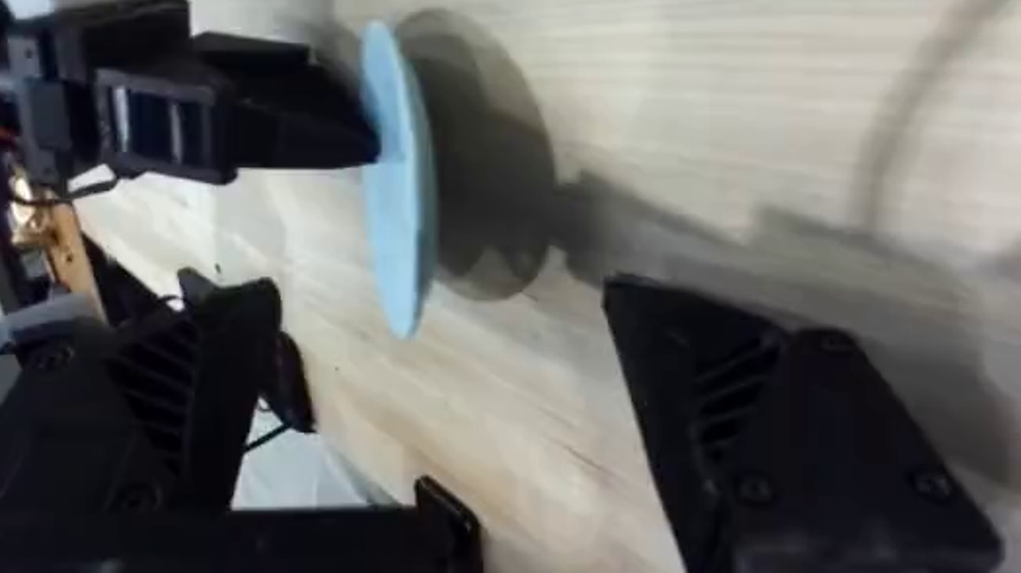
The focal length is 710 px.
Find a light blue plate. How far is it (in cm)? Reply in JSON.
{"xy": [410, 221], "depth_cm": 21.8}
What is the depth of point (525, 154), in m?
0.241
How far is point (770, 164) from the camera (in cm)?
17.4
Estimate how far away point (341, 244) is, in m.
0.371
